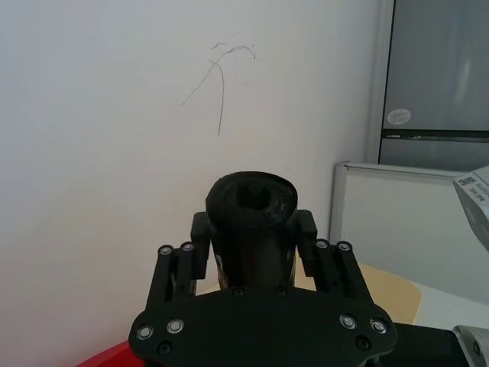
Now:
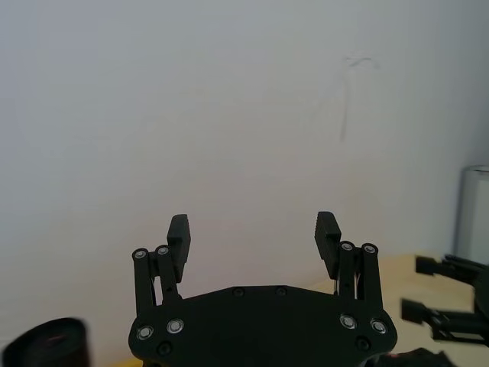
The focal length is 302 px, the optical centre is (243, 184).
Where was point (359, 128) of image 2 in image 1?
[238, 121]
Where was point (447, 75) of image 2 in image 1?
[321, 75]
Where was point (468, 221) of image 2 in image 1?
[339, 212]
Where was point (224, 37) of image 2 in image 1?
out of view
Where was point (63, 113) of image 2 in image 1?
out of view
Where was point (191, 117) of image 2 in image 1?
out of view
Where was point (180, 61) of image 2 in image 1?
out of view
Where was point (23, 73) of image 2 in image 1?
out of view
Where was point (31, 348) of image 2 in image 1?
out of view
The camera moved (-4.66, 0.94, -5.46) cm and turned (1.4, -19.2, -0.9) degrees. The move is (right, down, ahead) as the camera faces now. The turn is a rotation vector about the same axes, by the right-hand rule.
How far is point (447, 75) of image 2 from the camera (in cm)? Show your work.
Match in image 1: (321, 75)
Lens distortion: small
Corrected for the turn = (321, 75) rotated by (-1.4, 19.2, 0.9) degrees = (445, 69)
Disparity in y = 69 - 75 = -6 px, too small to triangulate
Estimated depth ≈ 61.8 cm
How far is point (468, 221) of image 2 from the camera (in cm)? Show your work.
Match in image 1: (339, 212)
Lens distortion: small
Corrected for the turn = (339, 212) rotated by (-1.4, 19.2, 0.9) degrees = (469, 228)
Disparity in y = 228 - 221 = 7 px, too small to triangulate
Estimated depth ≈ 81.4 cm
